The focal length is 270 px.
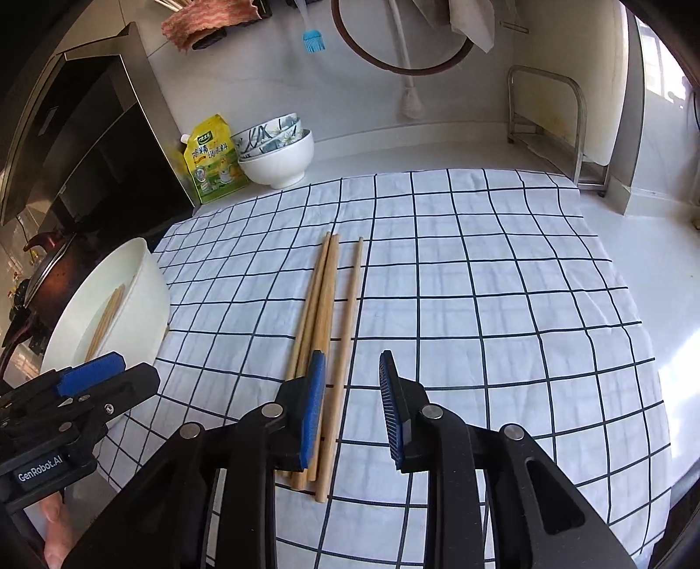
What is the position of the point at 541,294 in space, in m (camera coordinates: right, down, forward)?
(0.158, -0.004, 0.184)

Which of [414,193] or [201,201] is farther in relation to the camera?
[201,201]

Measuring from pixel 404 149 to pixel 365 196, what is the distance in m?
0.195

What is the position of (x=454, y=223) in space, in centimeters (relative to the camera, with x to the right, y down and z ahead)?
(11.0, -8.0, 26.5)

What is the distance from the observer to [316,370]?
105 mm

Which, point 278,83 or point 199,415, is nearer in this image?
point 199,415

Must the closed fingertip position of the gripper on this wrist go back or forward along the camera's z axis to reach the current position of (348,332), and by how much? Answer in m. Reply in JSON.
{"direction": "forward", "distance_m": 0.075}

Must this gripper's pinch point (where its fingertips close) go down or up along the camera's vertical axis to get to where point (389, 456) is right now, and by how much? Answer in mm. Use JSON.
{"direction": "down", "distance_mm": 60}

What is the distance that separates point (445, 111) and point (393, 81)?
0.110m

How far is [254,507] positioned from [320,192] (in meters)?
0.358

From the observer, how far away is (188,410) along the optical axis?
190mm

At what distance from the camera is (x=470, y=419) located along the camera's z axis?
0.145m

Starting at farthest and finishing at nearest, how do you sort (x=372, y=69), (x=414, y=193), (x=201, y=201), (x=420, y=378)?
(x=201, y=201) > (x=372, y=69) > (x=414, y=193) > (x=420, y=378)

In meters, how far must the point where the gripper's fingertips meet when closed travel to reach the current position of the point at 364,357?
0.063

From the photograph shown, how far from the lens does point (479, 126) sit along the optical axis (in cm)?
39.2

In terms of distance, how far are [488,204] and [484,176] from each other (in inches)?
1.48

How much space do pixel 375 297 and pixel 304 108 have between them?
40.9 centimetres

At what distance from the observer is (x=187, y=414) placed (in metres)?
0.187

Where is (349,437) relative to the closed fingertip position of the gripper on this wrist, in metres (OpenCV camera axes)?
(-0.003, 0.052, 0.027)

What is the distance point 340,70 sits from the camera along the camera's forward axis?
0.344 metres

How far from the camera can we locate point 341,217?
31.3cm

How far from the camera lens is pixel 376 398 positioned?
0.557 ft

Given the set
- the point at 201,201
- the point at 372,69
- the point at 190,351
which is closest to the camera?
the point at 190,351

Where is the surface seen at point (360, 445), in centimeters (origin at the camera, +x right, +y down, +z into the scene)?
(0.6, 9.2, 15.1)

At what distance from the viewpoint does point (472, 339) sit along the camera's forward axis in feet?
0.589

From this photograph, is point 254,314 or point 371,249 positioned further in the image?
point 371,249

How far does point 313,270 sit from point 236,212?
220mm
